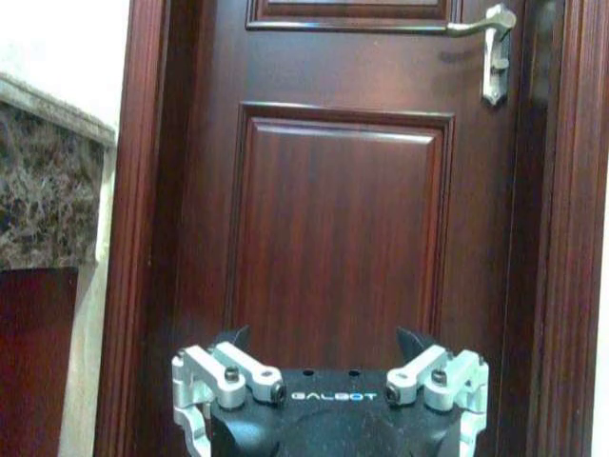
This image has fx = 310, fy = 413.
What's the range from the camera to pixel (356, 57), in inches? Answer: 25.6 inches
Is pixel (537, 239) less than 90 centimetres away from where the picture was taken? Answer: yes
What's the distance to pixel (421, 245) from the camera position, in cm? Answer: 61.7 centimetres
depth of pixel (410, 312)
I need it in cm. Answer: 61.6 centimetres
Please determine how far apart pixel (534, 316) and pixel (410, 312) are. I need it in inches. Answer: 7.9 inches
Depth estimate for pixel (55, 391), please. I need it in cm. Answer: 58.6 centimetres
